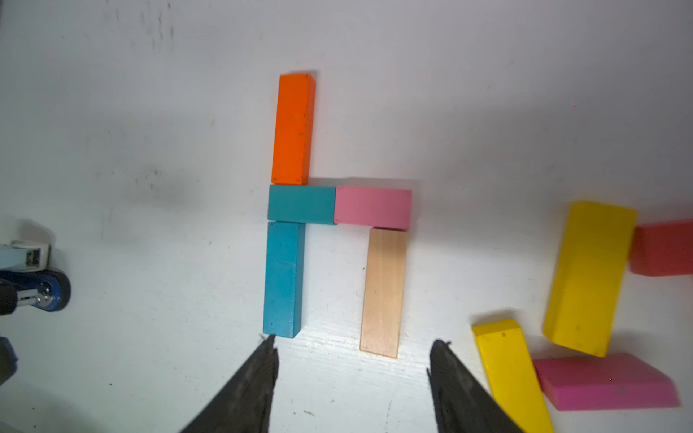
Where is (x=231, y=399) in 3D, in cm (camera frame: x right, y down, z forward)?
(-3.2, 4.8, 6.8)

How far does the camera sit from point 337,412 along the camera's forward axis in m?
0.204

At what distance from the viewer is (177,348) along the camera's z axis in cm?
23.9

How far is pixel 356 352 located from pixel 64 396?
33.5cm

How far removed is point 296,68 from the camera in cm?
22.5

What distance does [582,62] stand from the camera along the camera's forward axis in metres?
0.177

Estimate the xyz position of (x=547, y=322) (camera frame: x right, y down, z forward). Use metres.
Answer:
(0.140, 0.069, 0.169)

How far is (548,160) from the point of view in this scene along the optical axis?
0.583 ft

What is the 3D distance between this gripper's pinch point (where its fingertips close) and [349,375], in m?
0.132

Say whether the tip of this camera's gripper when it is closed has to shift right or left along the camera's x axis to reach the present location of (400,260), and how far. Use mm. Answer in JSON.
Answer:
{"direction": "right", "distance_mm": 36}

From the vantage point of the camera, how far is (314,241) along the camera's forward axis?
8.48 inches

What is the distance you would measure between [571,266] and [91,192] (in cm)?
45.1

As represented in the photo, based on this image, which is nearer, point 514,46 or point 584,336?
point 584,336

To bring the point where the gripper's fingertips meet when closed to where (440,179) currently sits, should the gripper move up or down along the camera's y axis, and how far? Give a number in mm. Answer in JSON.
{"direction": "up", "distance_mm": 78}

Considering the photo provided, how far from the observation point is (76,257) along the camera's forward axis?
27.1 centimetres

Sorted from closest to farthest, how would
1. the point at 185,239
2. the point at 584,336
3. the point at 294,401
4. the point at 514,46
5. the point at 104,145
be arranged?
the point at 584,336 → the point at 514,46 → the point at 294,401 → the point at 185,239 → the point at 104,145

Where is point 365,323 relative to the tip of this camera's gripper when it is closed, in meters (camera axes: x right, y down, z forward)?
(0.010, 0.027, 0.095)

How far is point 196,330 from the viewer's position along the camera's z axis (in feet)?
0.771

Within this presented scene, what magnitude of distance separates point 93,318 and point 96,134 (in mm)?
191

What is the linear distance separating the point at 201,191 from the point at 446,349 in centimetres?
24.5

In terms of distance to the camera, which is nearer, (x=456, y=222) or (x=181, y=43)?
(x=456, y=222)

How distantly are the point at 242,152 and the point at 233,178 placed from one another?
0.025 m

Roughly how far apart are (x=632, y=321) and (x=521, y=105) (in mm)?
158

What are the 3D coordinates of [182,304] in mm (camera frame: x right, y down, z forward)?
(-161, 82, 240)

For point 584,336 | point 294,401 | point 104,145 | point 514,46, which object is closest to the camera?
point 584,336

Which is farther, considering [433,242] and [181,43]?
[181,43]

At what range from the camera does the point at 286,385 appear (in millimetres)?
215
